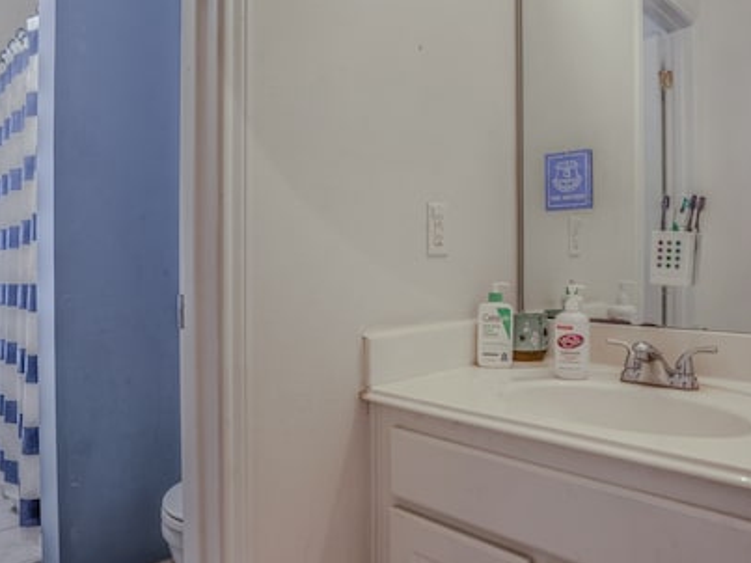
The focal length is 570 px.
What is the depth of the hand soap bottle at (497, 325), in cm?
124.5
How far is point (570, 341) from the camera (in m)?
1.15
